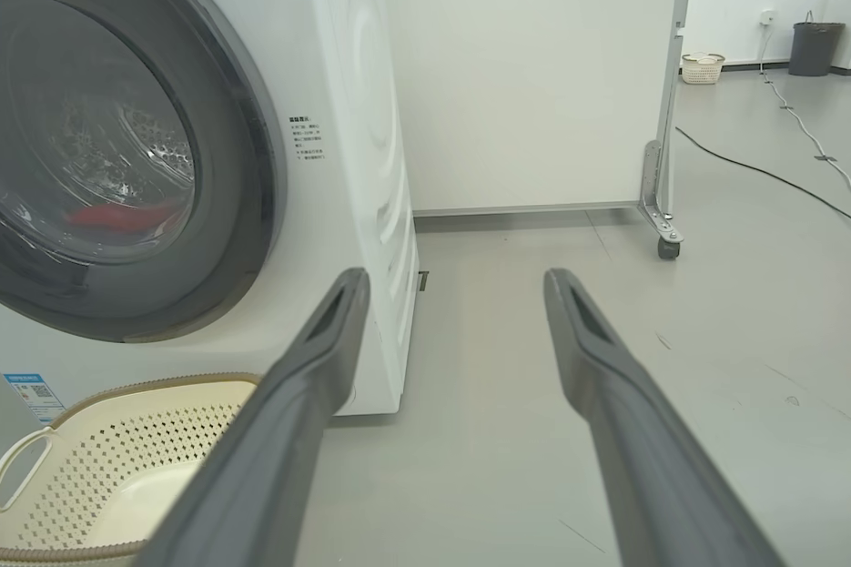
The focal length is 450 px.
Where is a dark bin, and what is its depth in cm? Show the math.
Position in the image: (815, 48)
Edges: (791, 45), (836, 51)
Apparent size = √((836 − 791)² + (51 − 45)²) = 45 px
Physical size ≈ 27.1 cm
Distance from the camera = focal length × physical size ÷ apparent size = 450 × 27.1 ÷ 45 = 271.0 cm
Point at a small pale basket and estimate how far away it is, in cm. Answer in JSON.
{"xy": [704, 69], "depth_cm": 275.5}
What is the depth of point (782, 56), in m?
2.890
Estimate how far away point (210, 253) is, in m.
0.508
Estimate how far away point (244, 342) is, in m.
0.617
